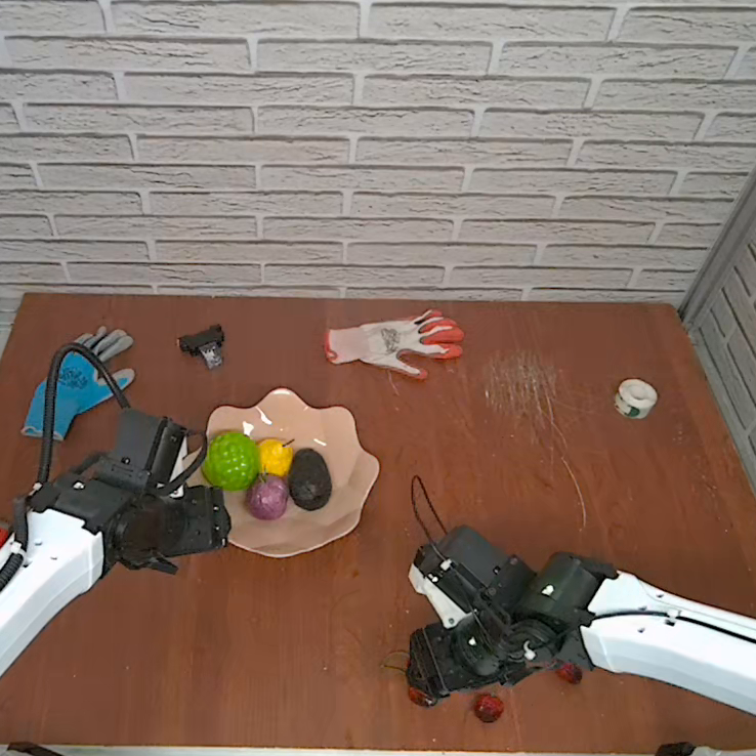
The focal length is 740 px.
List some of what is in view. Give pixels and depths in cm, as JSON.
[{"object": "white tape roll", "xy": [636, 399], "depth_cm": 110.2}, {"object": "small black clip", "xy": [209, 345], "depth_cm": 116.5}]
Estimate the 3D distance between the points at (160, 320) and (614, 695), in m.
0.84
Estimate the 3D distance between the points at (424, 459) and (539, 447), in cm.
17.2
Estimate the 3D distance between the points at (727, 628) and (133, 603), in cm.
65.4
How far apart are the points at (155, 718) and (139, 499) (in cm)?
33.0
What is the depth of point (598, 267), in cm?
124.4
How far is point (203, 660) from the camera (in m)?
0.87
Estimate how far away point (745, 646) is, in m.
0.50
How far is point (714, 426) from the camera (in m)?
1.12
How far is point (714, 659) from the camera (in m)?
0.51
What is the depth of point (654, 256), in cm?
122.2
